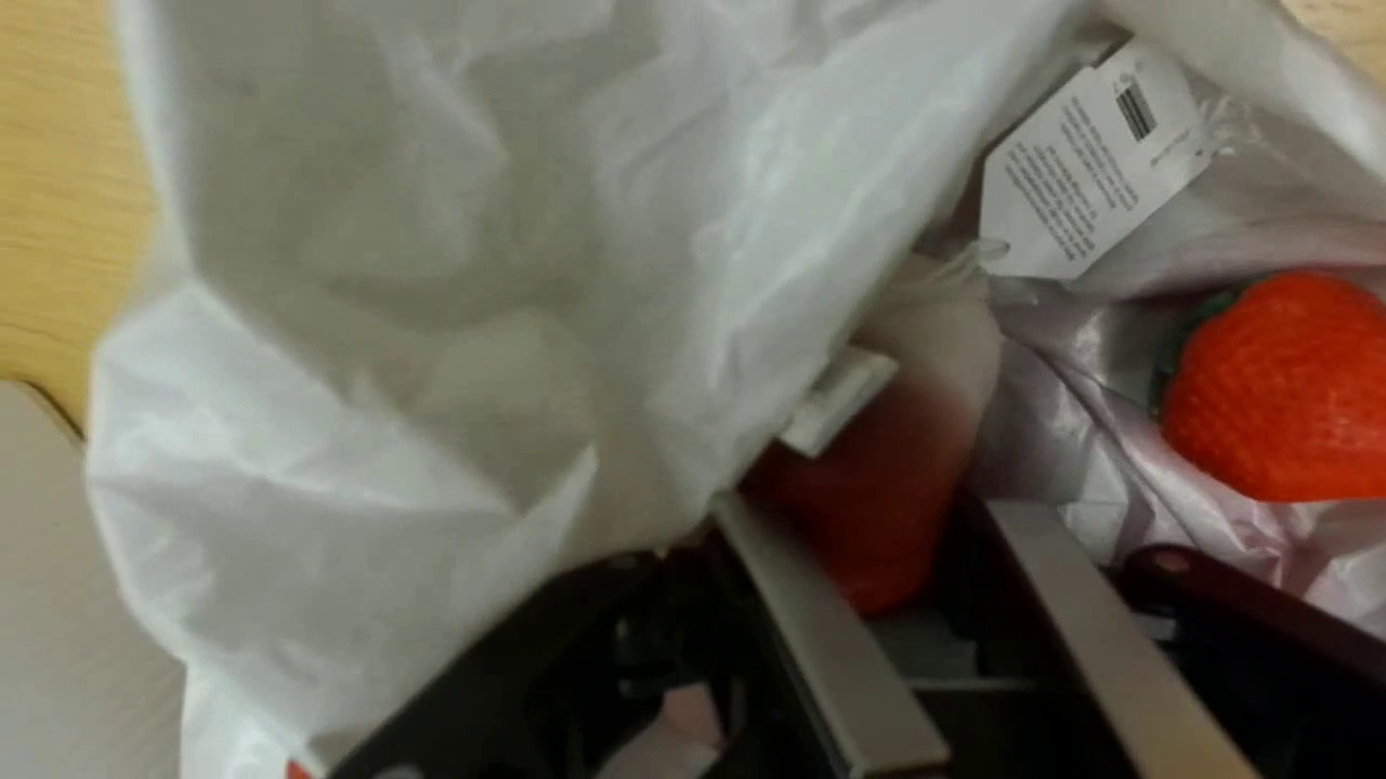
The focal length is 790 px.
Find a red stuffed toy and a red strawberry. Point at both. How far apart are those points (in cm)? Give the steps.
Red stuffed toy: pixel (893, 465), depth ≈ 13.0 cm
Red strawberry: pixel (1289, 383), depth ≈ 13.7 cm
Offset in the image plane ≈ 7.1 cm
Depth offset = 13.7 - 13.0 = 0.7 cm
Distance = √(offset in the image plane² + depth offset²) = √(7.1² + 0.7²) = 7.1 cm
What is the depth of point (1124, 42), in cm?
14.8
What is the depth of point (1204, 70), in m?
0.144
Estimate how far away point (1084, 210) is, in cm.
15.7
